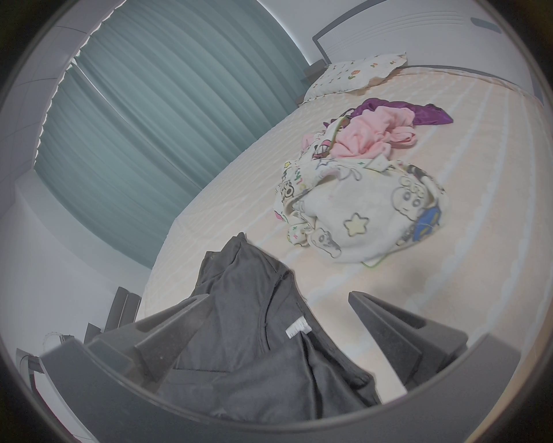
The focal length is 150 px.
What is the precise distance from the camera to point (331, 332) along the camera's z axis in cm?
13.8

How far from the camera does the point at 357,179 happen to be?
0.408 ft

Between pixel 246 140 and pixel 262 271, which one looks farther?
pixel 246 140

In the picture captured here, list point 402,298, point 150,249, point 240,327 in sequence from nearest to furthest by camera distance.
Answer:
point 402,298
point 240,327
point 150,249

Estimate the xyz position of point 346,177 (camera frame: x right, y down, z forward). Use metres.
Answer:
(0.065, -0.041, 0.128)

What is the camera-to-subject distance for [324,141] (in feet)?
0.678

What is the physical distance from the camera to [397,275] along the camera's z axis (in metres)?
0.133

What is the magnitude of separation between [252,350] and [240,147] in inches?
60.64

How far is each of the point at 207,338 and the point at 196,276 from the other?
7.81 inches

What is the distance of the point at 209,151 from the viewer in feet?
4.288

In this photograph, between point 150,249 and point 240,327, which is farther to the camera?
point 150,249

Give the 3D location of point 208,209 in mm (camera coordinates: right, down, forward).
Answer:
(-335, -61, 695)

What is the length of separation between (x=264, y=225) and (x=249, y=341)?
22.4 cm

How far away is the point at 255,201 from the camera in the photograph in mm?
428

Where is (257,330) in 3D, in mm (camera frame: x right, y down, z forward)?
(-26, 154, 182)

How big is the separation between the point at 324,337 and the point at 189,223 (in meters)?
0.855

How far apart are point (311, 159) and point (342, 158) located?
64 mm

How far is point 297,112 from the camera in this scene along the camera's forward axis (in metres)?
0.891

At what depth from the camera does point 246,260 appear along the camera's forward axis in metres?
0.279

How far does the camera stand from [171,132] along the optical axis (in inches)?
43.08

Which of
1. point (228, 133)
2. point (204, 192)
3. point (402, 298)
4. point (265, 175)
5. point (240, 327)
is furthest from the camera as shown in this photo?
point (228, 133)

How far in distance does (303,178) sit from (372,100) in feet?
1.154

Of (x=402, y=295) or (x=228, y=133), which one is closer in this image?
(x=402, y=295)
